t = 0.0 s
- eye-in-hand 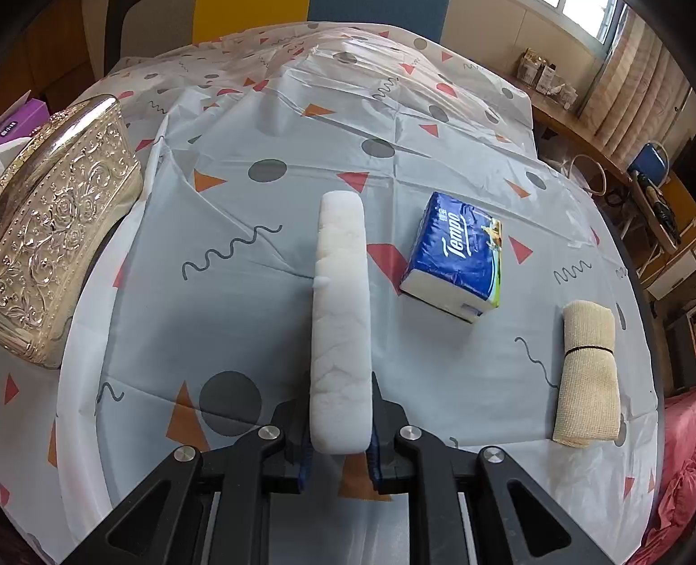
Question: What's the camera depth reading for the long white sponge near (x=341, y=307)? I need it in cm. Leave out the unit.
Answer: 8.8

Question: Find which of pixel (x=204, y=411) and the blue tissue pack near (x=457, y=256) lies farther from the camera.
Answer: blue tissue pack near (x=457, y=256)

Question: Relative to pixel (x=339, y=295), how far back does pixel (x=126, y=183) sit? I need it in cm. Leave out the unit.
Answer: 5.9

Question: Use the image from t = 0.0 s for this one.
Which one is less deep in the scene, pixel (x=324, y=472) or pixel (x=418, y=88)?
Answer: pixel (x=324, y=472)

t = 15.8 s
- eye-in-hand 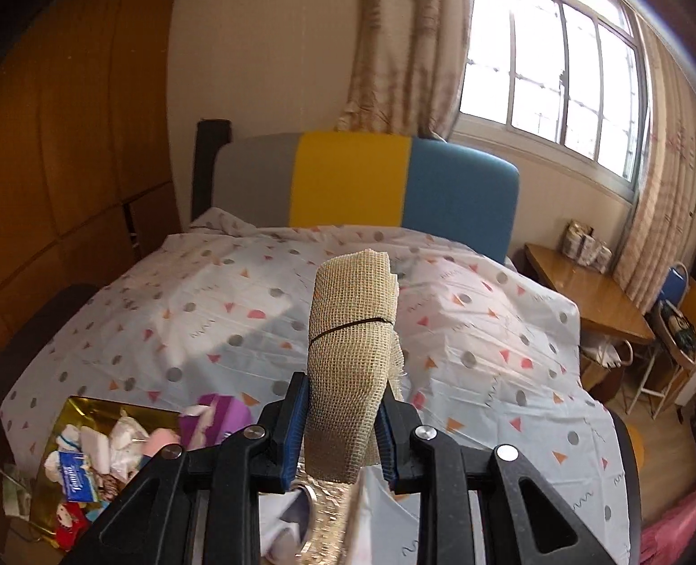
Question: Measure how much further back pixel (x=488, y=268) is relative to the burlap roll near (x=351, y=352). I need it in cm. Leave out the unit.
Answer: 55.6

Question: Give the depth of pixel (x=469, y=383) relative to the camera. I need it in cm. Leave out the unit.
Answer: 39.7

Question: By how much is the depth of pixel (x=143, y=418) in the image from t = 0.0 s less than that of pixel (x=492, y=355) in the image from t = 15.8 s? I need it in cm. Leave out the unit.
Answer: 33.4

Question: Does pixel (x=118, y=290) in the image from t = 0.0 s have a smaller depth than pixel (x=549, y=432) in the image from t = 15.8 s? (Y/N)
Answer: Y.

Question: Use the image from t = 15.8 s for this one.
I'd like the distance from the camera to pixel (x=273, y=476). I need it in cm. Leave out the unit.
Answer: 6.1

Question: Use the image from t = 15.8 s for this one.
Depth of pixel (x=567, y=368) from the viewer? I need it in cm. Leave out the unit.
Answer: 49.9

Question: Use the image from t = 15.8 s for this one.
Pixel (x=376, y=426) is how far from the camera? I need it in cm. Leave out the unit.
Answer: 9.2

